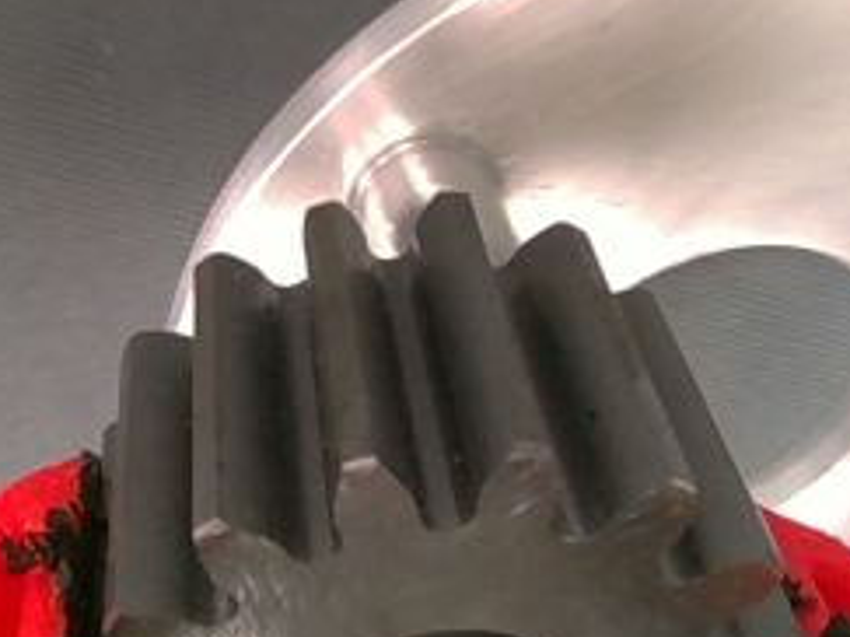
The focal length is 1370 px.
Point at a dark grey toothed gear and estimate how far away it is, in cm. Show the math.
Pixel: (442, 610)
Endpoints: (108, 585), (759, 520)
Apparent span = √((759 - 108)² + (585 - 520)²) = 654 px
Real span ≈ 3.6 cm
Depth = focal length × real span / apparent span = 1370 × 3.6 / 654 = 7.5 cm
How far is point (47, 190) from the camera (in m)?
0.14
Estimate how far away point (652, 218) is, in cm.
15.2
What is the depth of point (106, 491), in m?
0.08
